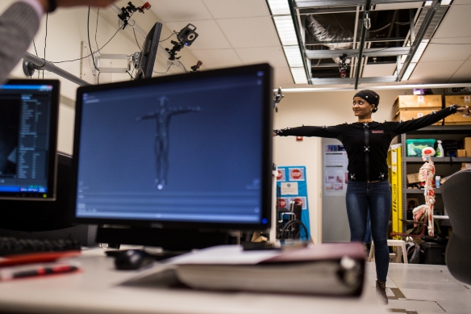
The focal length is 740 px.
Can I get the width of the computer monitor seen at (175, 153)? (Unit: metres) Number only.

0.49

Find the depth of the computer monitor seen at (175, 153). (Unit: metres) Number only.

1.81

